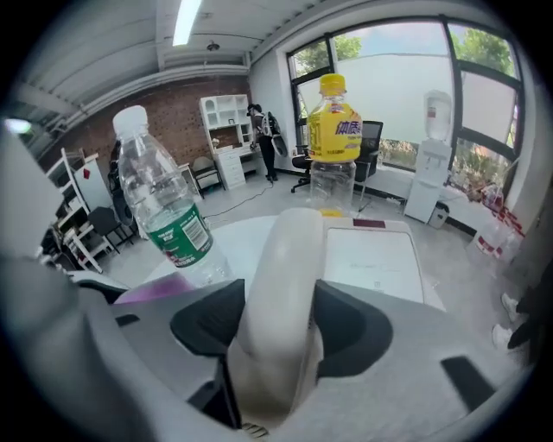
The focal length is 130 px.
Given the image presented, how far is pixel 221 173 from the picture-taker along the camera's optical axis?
2.532m

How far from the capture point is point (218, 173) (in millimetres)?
2651

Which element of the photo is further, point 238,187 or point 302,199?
point 238,187

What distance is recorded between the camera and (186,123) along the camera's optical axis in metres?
2.040

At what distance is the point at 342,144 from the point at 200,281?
238 mm

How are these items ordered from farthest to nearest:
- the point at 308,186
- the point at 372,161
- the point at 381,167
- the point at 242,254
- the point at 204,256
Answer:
the point at 308,186
the point at 381,167
the point at 372,161
the point at 242,254
the point at 204,256

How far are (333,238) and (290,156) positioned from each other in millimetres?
2862

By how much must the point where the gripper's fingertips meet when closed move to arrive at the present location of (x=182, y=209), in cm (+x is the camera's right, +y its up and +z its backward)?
(-9.0, 6.2, -0.8)

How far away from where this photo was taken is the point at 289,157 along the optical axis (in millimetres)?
2631

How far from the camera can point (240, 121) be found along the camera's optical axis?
2518 millimetres

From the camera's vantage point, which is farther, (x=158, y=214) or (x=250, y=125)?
(x=250, y=125)

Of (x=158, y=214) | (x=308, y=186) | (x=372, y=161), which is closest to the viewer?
(x=158, y=214)

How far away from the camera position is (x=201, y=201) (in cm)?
237.3

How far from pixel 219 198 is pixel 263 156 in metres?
1.161

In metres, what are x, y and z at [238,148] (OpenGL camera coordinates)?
(-0.856, 1.482, -2.497)

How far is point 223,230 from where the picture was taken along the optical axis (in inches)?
11.12

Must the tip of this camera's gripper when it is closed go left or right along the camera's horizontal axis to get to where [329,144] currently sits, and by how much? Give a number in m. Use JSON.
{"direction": "right", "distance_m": 0.061}

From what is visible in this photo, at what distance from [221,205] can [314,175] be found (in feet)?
7.122

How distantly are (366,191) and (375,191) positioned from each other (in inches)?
4.97

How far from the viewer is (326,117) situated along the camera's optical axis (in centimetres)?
10.7

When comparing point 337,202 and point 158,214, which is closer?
point 158,214

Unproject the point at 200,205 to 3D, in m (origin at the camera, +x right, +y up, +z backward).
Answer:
(-1.475, 0.239, -2.220)

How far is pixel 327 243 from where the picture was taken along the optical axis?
124 millimetres

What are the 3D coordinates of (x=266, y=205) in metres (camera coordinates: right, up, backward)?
(-0.166, 0.179, -1.812)

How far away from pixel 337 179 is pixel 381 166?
1990mm

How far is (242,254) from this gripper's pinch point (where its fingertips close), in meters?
0.129
